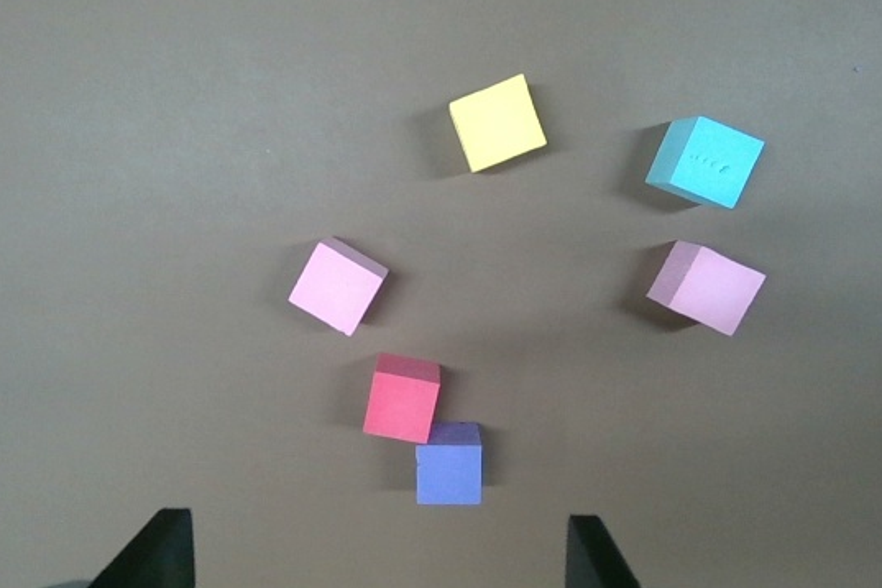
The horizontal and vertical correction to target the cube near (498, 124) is 7.3 cm right and 18.0 cm up.
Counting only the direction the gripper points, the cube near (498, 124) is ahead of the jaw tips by 37.3 cm.
